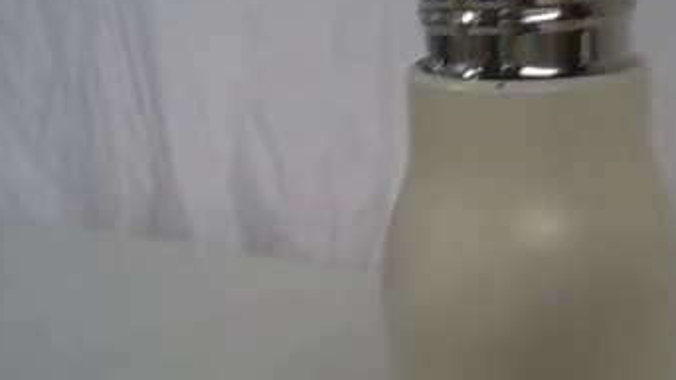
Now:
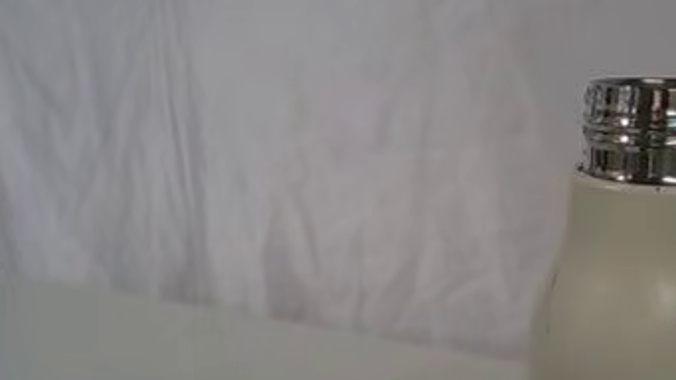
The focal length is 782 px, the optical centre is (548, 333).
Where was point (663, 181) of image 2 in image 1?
[521, 73]
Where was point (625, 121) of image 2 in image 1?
out of view
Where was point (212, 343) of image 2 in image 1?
[174, 278]
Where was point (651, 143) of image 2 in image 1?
[501, 21]
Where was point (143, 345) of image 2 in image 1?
[102, 282]
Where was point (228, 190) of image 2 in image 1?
[188, 114]
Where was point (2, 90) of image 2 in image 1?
out of view
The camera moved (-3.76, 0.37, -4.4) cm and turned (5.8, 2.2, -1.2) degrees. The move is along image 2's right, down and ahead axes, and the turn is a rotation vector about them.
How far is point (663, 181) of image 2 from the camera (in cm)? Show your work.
In image 1: (521, 73)
Lens distortion: small
Without the rotation = (521, 73) rotated by (-5.8, -2.2, 1.2) degrees = (497, 157)
Disparity in x = 497 − 663 = -166 px
Pixels from centre = 497 − 548 = -51 px
Depth = (focal length × move right − pixels from centre × move ahead) / disparity = (782 × (-3.76) − (-51) × (-4.4)) / (-166) = (-2940.32 − 224.4) / (-166) = -3164.72 / (-166) = 19.1 cm
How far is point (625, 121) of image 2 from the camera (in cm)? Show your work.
In image 1: out of view, so can't triangulate
Depth by eye ≈ 18.8 cm
